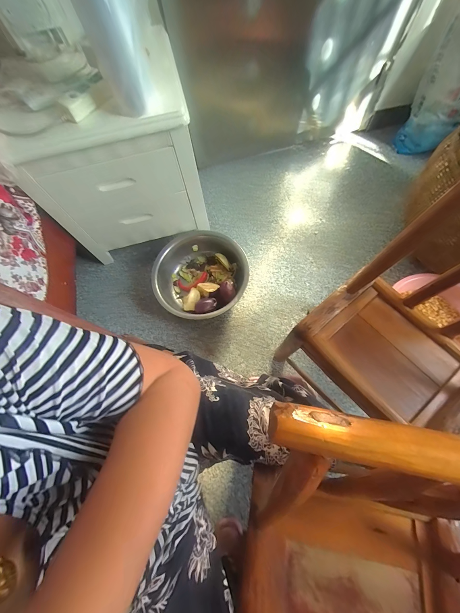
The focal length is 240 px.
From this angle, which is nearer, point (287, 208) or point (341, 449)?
point (341, 449)

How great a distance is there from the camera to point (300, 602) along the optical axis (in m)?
0.41

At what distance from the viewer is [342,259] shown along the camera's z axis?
0.95 meters

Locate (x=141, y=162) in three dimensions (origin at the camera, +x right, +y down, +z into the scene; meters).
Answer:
(-0.234, -0.380, 0.628)

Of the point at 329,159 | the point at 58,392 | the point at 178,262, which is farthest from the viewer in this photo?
the point at 329,159

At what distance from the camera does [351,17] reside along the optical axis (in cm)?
82.2

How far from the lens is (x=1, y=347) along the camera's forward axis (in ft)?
0.47

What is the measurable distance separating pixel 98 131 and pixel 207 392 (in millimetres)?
611

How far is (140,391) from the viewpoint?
0.690 feet

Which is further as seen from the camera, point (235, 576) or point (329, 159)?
point (329, 159)

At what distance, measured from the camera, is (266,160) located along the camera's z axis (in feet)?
3.87

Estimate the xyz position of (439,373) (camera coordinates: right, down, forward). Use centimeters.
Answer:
(46.0, 14.6, 52.2)

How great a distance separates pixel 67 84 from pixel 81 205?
269 mm

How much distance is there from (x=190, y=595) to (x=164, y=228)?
91.0cm

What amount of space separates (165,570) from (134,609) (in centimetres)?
4.7

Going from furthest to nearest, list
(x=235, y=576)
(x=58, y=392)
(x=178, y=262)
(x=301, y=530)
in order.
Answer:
(x=178, y=262), (x=235, y=576), (x=301, y=530), (x=58, y=392)

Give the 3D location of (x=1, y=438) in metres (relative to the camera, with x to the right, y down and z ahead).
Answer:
(-0.137, 0.079, 0.142)

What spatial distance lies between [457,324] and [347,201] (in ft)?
2.45

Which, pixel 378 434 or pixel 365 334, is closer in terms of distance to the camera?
pixel 378 434

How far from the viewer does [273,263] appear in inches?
38.01

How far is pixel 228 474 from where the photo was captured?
0.73 m

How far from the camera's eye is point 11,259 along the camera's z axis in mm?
563

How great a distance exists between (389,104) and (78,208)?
140.6 centimetres
